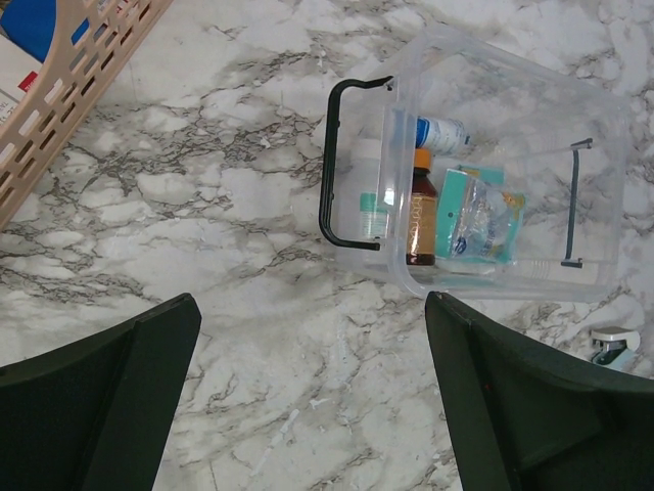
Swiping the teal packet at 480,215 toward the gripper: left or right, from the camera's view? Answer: left
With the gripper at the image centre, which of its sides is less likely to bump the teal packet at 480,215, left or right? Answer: left
